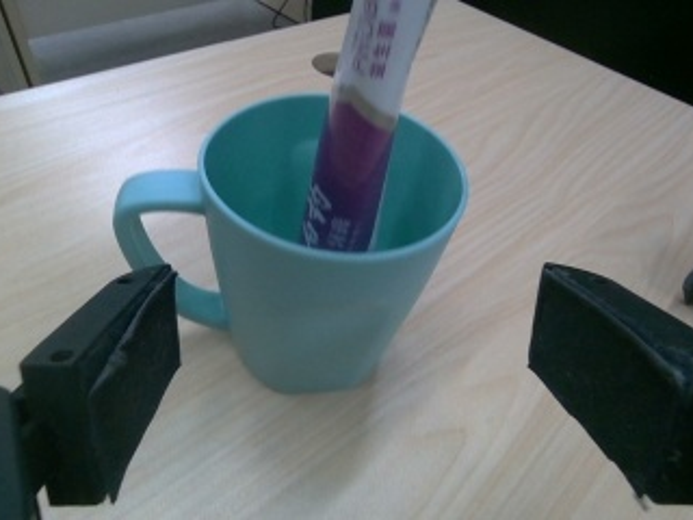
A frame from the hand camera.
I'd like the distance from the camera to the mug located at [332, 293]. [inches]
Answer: 5.5 in
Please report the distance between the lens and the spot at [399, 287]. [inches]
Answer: 5.8 in
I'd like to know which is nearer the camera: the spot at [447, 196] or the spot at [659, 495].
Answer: The spot at [659, 495]
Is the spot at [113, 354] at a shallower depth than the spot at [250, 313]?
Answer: Yes
